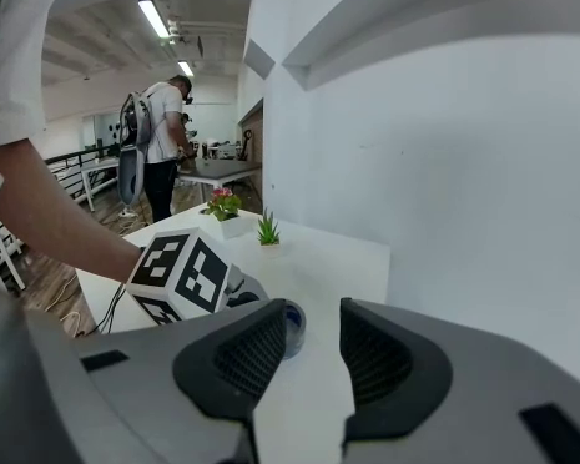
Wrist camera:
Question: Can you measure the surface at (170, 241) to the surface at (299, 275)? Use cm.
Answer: It's about 32.3 cm.

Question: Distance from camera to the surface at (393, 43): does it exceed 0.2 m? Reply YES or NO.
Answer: YES

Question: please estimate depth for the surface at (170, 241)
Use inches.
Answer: 6.4 in.

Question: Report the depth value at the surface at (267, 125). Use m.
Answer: It's 1.089 m away.

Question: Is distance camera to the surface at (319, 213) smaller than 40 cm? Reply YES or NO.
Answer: NO

